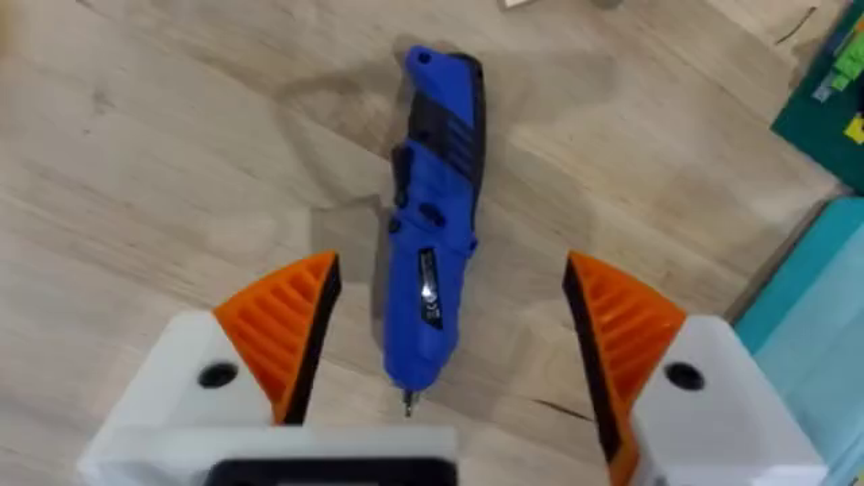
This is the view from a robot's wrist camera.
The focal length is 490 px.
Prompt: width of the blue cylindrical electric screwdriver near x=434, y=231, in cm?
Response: 4.9

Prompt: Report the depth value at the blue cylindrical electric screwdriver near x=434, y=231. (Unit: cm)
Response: 27.8

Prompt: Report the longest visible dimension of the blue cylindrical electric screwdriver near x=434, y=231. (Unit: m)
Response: 0.197

